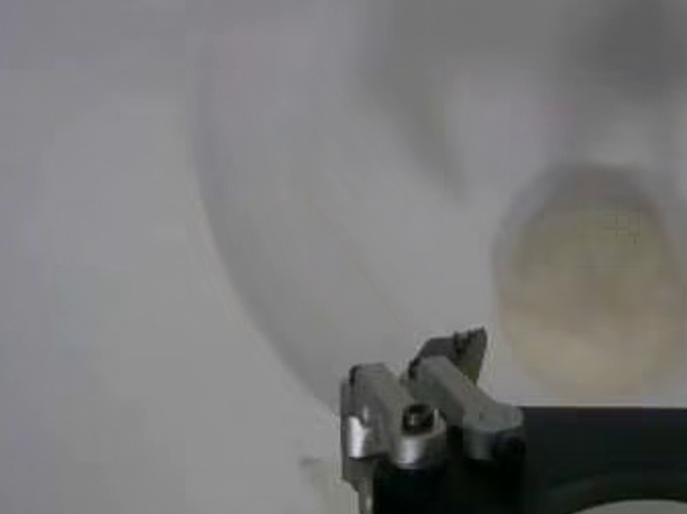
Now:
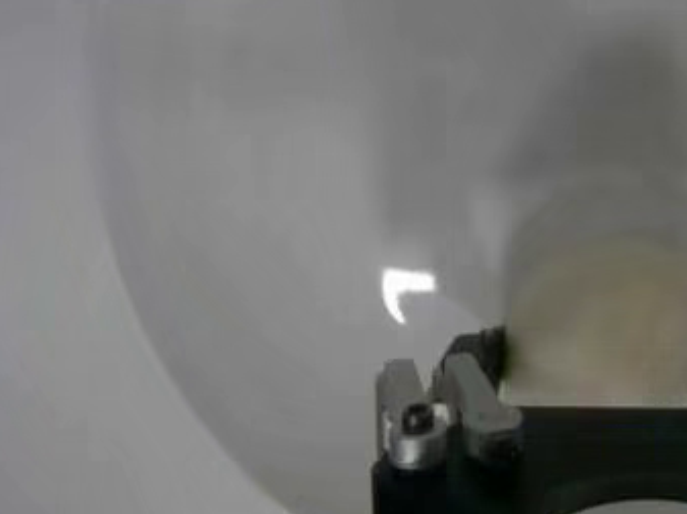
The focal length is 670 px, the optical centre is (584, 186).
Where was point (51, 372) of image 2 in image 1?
[140, 286]
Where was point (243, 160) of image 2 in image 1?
[307, 125]
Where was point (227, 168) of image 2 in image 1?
[294, 130]
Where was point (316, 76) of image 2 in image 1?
[369, 62]
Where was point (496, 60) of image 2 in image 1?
[511, 58]
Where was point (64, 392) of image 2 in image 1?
[148, 303]
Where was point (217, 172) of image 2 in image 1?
[286, 133]
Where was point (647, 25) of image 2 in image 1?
[632, 38]
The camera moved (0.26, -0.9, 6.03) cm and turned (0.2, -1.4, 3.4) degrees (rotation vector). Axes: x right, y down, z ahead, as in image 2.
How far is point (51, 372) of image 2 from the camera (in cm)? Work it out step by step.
Same point in image 1: (140, 286)
Lens distortion: small
Corrected for the turn = (140, 286) rotated by (-0.2, 1.4, -3.4) degrees = (170, 312)
Disparity in x = 170 - 51 = 119 px
Pixels from centre = 170 - 584 = -414 px
Depth = (focal length · move right - pixels from centre · move ahead) / disparity = (670 · 0.26 - (-414) · 6.03) / 119 = (174.2 - (-2496.42)) / 119 = 2670.62 / 119 = 22.4 cm
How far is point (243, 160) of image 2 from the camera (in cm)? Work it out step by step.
Same point in image 1: (307, 125)
Lens distortion: small
Corrected for the turn = (307, 125) rotated by (-0.2, 1.4, -3.4) degrees = (323, 144)
Disparity in x = 323 - 243 = 80 px
Pixels from centre = 323 - 584 = -261 px
Depth = (focal length · move right - pixels from centre · move ahead) / disparity = (670 · 0.26 - (-261) · 6.03) / 80 = (174.2 - (-1573.83)) / 80 = 1748.03 / 80 = 21.9 cm
